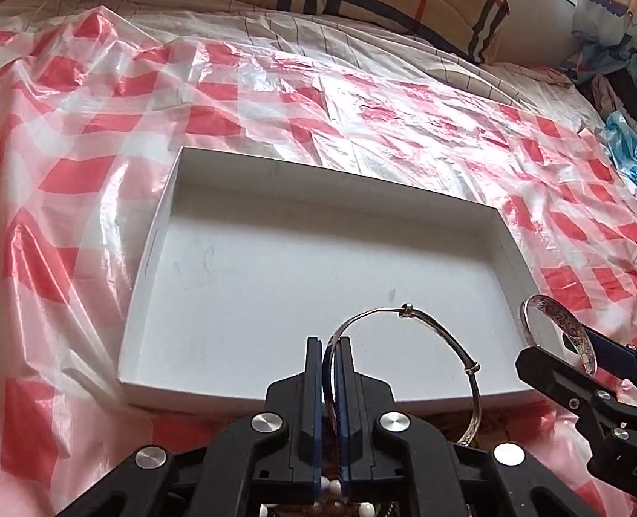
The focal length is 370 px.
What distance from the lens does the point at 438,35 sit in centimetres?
84.0

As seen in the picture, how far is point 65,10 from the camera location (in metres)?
0.510

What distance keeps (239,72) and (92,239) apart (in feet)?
1.223

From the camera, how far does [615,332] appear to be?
0.285 metres

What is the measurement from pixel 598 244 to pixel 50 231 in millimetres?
611

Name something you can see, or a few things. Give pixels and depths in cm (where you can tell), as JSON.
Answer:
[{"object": "thin silver bangle", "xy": [437, 344]}, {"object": "wide engraved silver bangle", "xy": [564, 324]}, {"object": "white box", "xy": [323, 259], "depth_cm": 27.3}]

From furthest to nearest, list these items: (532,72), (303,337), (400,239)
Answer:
1. (532,72)
2. (400,239)
3. (303,337)

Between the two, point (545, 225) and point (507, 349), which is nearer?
point (507, 349)

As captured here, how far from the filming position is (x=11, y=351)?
13.9cm

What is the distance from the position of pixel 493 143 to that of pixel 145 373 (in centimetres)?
59.7

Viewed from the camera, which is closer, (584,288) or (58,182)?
(58,182)

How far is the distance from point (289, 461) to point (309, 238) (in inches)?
8.63

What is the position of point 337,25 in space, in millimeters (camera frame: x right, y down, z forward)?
(40, -511, 706)

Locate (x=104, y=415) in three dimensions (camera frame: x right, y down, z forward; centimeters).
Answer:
(-10.9, 8.0, 15.5)

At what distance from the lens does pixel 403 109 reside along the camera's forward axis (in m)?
0.525

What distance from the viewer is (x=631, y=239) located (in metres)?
0.475

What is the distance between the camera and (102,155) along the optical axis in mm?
281

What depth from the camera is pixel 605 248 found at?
1.356 feet
